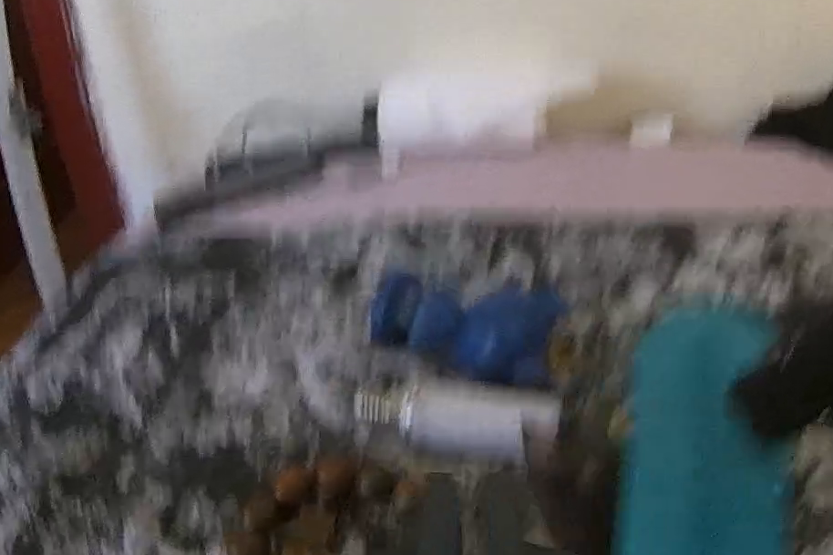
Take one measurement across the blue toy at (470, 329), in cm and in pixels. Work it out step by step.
Physical span ≈ 9.8 cm
Opposite edges: (370, 318), (549, 339)
Apparent span = sqrt((549 - 370)^2 + (339 - 318)^2) = 180 px
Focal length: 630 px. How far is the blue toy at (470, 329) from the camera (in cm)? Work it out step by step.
Distance = focal length * physical span / apparent span = 630 * 9.8 / 180 = 34.3 cm
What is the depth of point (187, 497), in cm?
27.9
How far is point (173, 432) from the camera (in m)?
0.316
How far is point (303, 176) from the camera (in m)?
0.582
